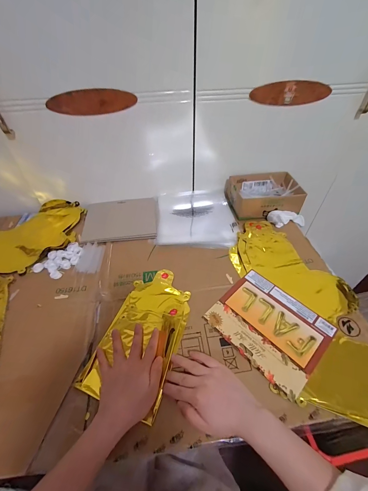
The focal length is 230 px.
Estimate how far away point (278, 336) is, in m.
0.42
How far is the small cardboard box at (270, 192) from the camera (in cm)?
65.5
